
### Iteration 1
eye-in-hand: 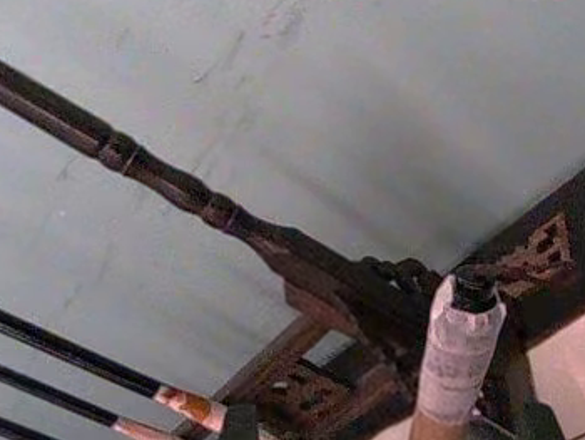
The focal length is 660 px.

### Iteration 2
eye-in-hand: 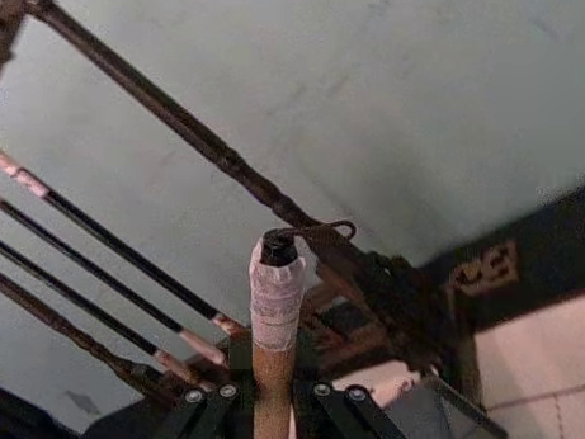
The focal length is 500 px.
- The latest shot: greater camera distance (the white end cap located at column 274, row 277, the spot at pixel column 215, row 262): spot at pixel column 215, row 262

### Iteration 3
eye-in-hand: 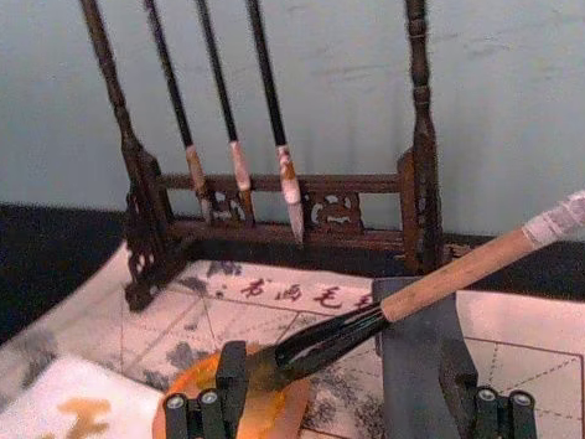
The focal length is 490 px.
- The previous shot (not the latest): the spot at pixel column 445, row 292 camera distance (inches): 14.0
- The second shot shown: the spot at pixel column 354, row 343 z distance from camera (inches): 13.3
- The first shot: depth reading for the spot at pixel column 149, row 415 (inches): 22.4
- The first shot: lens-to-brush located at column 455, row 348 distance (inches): 5.3
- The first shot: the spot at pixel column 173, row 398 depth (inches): 11.9
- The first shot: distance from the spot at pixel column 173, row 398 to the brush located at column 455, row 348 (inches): 7.7
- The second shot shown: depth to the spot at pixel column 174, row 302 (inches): 22.7
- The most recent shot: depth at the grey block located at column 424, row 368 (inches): 9.3
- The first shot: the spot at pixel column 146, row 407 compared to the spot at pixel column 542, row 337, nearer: spot at pixel column 542, row 337
